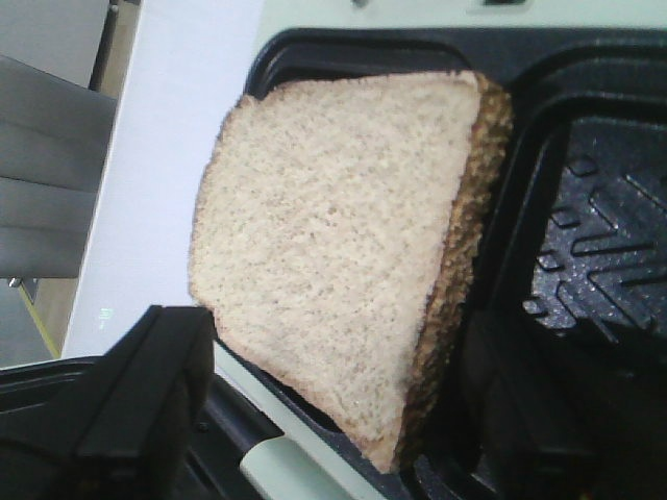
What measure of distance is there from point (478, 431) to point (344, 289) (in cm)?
6.3

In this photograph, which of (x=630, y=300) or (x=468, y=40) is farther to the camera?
(x=468, y=40)

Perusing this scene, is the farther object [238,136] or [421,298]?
[238,136]

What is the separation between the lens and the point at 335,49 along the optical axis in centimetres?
19.5

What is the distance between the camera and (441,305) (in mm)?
134

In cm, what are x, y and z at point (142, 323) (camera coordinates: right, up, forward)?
(-3.8, -1.9, 10.0)

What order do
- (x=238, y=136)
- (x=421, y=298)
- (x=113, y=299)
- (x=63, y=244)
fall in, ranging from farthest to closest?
(x=63, y=244), (x=113, y=299), (x=238, y=136), (x=421, y=298)

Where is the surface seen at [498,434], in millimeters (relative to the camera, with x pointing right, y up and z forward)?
(28, -36, 89)

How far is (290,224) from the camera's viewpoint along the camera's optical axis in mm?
178

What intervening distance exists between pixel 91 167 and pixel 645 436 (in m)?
1.401

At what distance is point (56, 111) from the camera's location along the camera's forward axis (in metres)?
1.185

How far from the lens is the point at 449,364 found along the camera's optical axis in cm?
14.2

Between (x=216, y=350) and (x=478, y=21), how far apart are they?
168 mm

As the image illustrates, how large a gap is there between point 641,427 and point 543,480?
1.6cm

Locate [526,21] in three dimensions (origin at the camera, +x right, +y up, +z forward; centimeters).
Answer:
(5.1, 5.5, 13.8)

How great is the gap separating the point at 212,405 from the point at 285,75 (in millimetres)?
137

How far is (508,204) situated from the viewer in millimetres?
137

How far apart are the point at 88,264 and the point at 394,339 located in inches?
17.49

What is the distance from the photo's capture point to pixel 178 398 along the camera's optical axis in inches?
3.43

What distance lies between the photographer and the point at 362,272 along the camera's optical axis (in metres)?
0.150

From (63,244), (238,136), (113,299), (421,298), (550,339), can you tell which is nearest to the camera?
(550,339)

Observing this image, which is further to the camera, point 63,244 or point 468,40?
point 63,244

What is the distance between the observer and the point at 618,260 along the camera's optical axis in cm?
11.8
